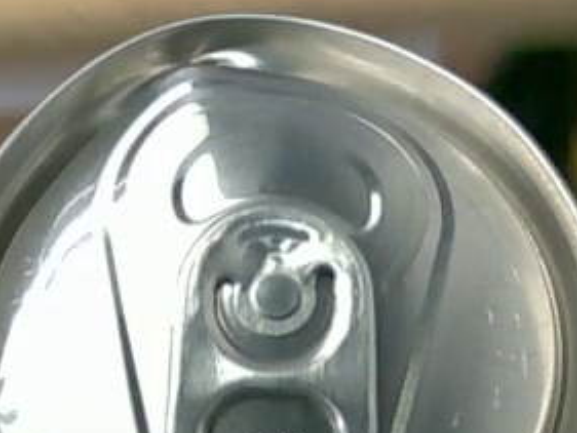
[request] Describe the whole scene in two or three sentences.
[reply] The top of a silver metal can fills most of the view, with its pull tab and rivet near the middle. Bright light reflects off the left side of the lid. The background is blurry, with tan tones along the top and a dark green patch at the upper right.
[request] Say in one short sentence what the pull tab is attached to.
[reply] The pull tab is attached to the lid of the metal can.
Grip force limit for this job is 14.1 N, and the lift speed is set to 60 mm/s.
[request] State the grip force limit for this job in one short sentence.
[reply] The grip force limit is 14.1 N.
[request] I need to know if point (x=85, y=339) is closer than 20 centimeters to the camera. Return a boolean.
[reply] true
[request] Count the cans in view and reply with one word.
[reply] One
